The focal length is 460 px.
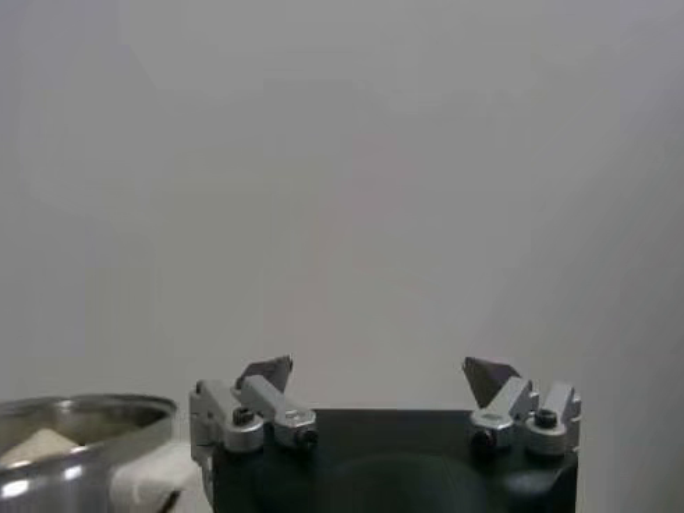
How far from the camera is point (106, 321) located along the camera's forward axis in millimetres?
685

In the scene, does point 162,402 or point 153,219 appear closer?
point 162,402

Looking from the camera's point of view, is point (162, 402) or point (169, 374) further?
point (169, 374)

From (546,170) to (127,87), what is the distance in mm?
663

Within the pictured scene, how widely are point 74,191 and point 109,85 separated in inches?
6.96

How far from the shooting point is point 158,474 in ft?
1.08

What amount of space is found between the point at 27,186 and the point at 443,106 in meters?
0.66

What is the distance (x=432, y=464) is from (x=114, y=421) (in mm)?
443

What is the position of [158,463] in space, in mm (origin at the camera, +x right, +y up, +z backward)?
(-137, -154, -341)

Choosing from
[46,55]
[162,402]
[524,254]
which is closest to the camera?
[162,402]

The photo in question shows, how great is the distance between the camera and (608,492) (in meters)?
0.62

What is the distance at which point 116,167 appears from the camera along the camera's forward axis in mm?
713

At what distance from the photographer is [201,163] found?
70.4 centimetres

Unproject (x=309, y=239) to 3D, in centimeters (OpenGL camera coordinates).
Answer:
(-4.7, 2.6, -67.8)

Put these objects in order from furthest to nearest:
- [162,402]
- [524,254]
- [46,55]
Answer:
[46,55] > [524,254] > [162,402]

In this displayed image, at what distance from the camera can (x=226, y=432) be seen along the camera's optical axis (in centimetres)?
14.6

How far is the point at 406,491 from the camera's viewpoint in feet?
0.41

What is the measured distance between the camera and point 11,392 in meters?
0.68

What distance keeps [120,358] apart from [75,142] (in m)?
0.34

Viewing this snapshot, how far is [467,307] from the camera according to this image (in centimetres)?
65.7

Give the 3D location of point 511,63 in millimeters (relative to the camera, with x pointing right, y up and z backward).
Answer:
(262, 297, -691)

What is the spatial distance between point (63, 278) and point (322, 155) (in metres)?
0.43
